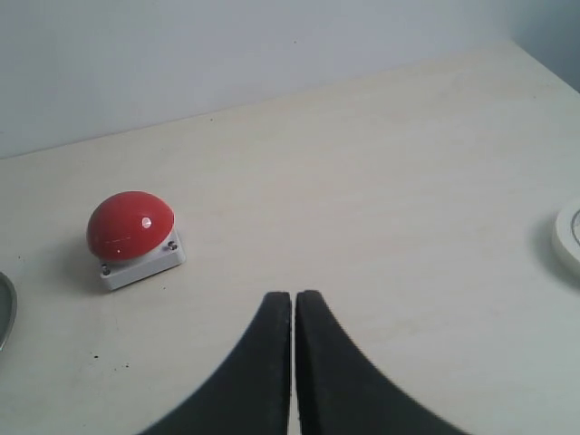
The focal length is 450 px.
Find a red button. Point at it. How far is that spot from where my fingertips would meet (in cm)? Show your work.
Where the fingertips would meet: at (294, 325), depth ~ 12.0 cm
Red button: at (131, 222), depth ~ 44.4 cm
Forward = object depth - fingertip depth = 44.4 - 12.0 = 32.4 cm
Right of the fingertips ~ -15.7 cm
Down from the fingertips ~ -1.1 cm
Total distance = sqrt(forward**2 + right**2 + down**2) = sqrt(32.4**2 + (-15.7)**2 + (-1.1)**2) = 36.0 cm
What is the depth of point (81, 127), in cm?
69.1
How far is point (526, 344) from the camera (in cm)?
35.5
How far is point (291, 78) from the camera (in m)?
0.688
